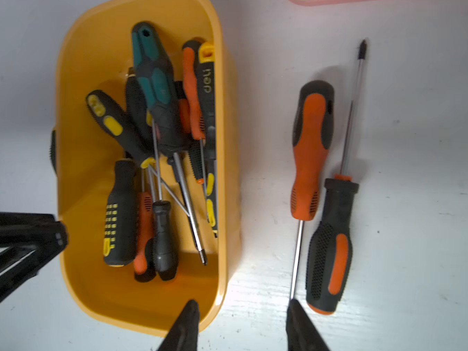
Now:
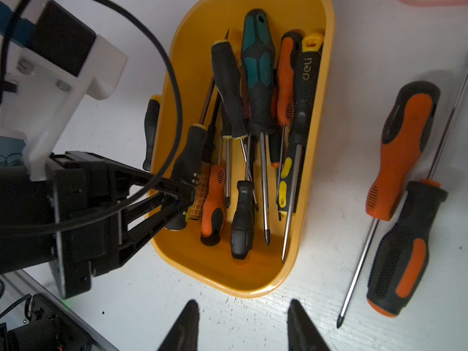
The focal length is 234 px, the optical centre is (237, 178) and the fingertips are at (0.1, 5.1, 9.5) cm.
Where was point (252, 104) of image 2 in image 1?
[158, 124]
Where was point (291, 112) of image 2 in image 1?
[204, 125]
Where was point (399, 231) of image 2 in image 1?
[323, 230]
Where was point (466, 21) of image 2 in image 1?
[349, 18]
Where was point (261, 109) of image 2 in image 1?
[167, 128]
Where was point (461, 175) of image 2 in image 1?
[368, 164]
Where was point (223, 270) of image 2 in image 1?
[162, 309]
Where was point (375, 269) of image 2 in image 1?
[309, 271]
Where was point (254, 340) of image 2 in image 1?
out of view
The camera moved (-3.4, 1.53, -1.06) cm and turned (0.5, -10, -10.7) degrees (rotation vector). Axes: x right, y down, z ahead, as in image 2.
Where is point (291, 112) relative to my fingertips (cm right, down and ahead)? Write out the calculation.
Same point in image 1: (204, 125)
Lens distortion: small
Without the rotation = (204, 125) rotated by (-0.5, 10, 10.7) degrees = (255, 126)
Parallax in x = 255 - 291 = -36 px
Pixels from centre = 255 - 237 = 18 px
Depth = (focal length · move right - pixels from centre · move ahead) / parallax = (234 · (-3.4) - 18 · (-1.06)) / (-36) = (-795.6 - (-19.08)) / (-36) = -776.52 / (-36) = 21.6 cm
Right of the camera ≈ 5.0 cm
Down from the camera ≈ -5.7 cm
Offset = (right, down, depth) - fingertips = (5.0, -5.7, 21.6) - (0.1, 5.1, 9.5) = (4.9, -10.8, 12.1) cm
Between the fingers? no
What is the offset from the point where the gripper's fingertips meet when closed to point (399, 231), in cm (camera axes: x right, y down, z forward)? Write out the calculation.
Same point in image 1: (323, 230)
Lens distortion: small
Without the rotation = (323, 230) rotated by (-0.5, 10, 10.7) degrees = (360, 257)
Parallax in x = 360 - 399 = -39 px
Pixels from centre = 360 - 237 = 123 px
Depth = (focal length · move right - pixels from centre · move ahead) / parallax = (234 · (-3.4) - 123 · (-1.06)) / (-39) = (-795.6 - (-130.38)) / (-39) = -665.22 / (-39) = 17.1 cm
Right of the camera ≈ 11.8 cm
Down from the camera ≈ 3.6 cm
Offset = (right, down, depth) - fingertips = (11.8, 3.6, 17.1) - (0.1, 5.1, 9.5) = (11.7, -1.5, 7.6) cm
Between the fingers? no
